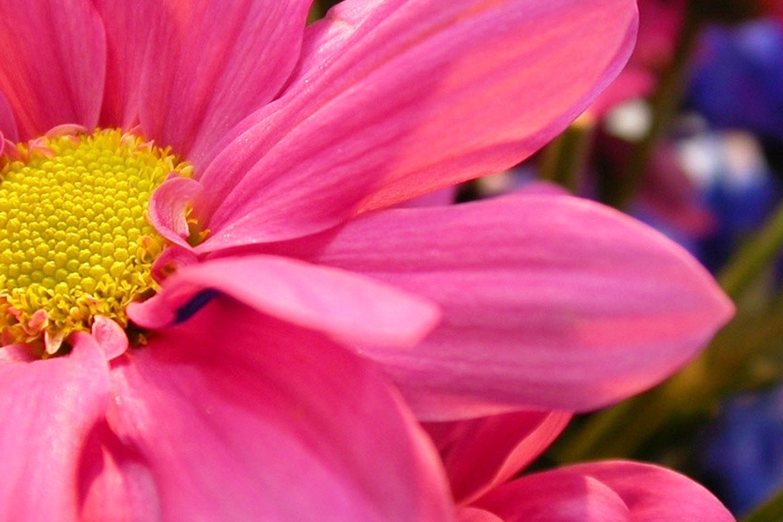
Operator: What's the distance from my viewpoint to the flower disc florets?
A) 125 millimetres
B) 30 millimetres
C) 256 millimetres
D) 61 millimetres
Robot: A) 125 millimetres
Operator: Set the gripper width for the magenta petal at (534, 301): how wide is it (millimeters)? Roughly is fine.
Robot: 12 millimetres
